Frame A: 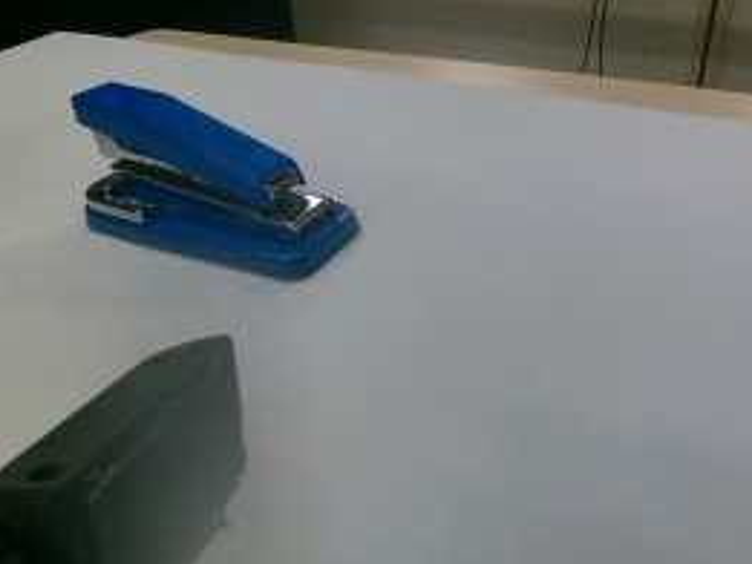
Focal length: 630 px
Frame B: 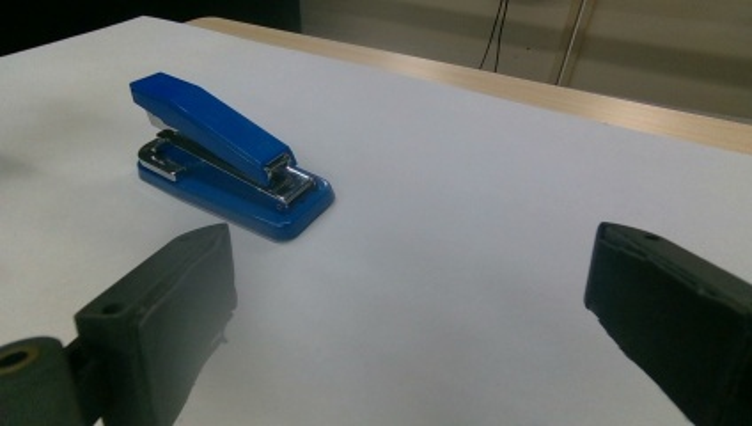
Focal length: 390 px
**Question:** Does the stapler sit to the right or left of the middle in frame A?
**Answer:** left

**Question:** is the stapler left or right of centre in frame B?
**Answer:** left

